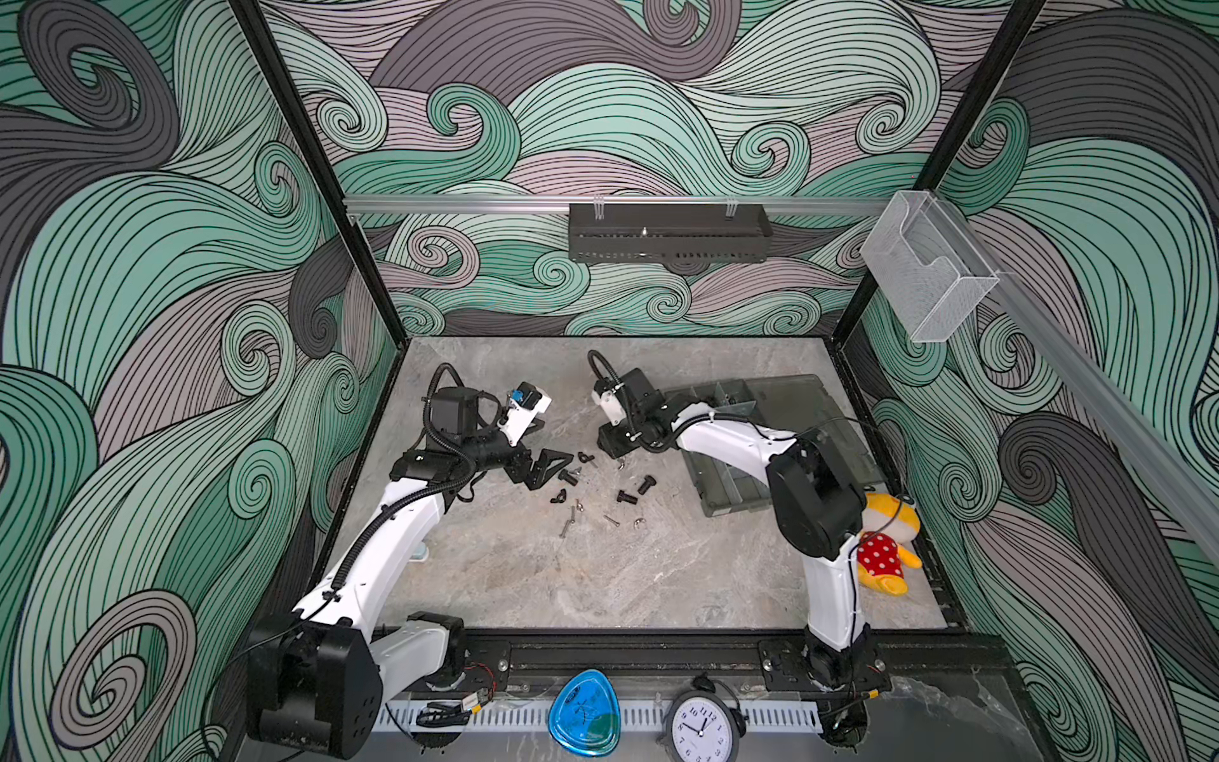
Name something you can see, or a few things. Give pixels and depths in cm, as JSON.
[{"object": "white slotted cable duct", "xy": [647, 717], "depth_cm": 71.0}, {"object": "black base rail", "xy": [916, 663], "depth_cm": 76.8}, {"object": "pale green small object", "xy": [419, 555], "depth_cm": 84.1}, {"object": "small analog alarm clock", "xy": [707, 722], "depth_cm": 68.1}, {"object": "silver long screw", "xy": [573, 508], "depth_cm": 92.9}]
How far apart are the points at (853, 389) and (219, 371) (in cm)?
132.5
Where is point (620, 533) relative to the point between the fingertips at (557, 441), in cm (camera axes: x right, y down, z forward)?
11.3, 19.5, 11.1
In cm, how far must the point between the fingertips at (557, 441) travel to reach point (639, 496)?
25.8
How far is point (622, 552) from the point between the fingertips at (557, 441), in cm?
26.6
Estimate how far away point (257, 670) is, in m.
0.394
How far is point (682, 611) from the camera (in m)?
0.811
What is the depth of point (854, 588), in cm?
59.1
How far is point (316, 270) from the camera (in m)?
0.917
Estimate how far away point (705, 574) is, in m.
0.849
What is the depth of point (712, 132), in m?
0.876
